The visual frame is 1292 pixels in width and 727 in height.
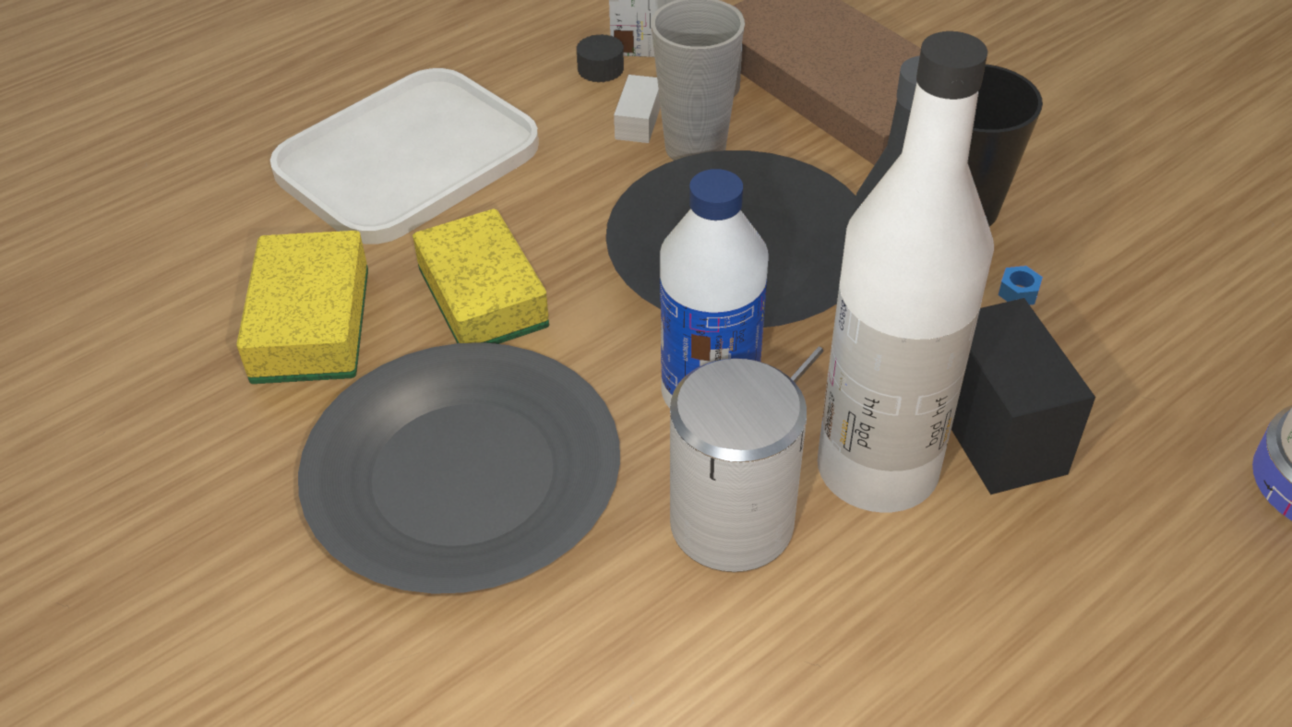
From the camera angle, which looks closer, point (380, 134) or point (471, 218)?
point (471, 218)

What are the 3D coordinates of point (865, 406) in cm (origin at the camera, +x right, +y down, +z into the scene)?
(12.2, 2.4, 73.5)

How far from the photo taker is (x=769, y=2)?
3.700ft

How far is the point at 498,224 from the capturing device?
92.9 centimetres

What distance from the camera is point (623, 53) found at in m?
1.104

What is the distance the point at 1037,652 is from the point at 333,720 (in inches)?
15.20

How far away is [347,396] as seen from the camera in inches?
33.19

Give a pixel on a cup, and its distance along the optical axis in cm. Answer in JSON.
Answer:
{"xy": [696, 73], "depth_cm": 95.4}

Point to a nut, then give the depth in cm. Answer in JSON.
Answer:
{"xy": [1021, 280], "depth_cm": 92.6}

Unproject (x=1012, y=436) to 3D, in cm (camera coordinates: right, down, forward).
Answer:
(21.3, 4.3, 76.4)

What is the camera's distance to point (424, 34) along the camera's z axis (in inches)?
45.57

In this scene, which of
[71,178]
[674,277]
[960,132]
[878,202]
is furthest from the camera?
[71,178]

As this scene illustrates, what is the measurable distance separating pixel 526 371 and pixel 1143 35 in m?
0.650

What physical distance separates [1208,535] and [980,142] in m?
0.296

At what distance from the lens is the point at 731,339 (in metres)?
0.790

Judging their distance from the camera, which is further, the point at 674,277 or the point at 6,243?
the point at 6,243

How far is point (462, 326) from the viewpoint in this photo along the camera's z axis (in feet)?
2.852

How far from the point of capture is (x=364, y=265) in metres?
0.931

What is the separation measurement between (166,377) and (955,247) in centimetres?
52.9
